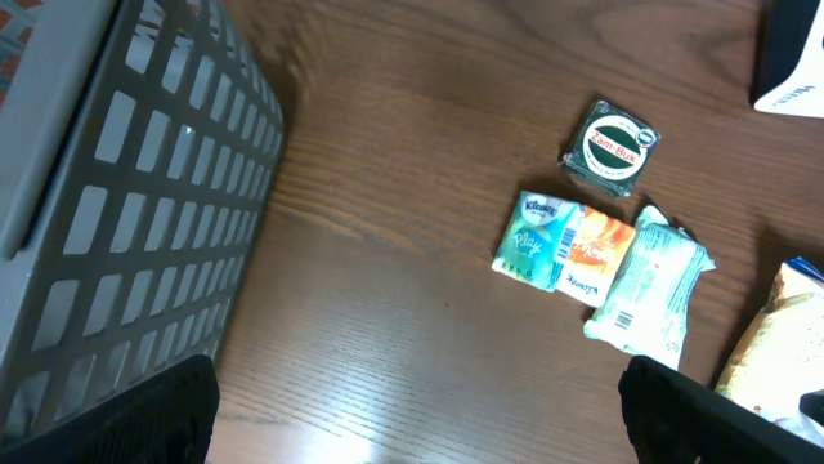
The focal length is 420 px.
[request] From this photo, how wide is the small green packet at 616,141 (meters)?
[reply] Side to side, the width of the small green packet at 616,141 is about 0.062m.
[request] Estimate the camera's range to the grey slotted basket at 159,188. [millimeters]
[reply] From where the picture was taken, the grey slotted basket at 159,188 is about 199mm away.
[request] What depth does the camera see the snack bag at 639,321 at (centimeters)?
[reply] Measured from the camera, the snack bag at 639,321 is 34.7cm away.
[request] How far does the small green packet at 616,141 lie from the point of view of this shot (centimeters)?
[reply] The distance from the camera to the small green packet at 616,141 is 35.8cm.
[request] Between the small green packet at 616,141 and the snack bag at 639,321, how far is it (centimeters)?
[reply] distance from the snack bag at 639,321 to the small green packet at 616,141 is roughly 15.4cm
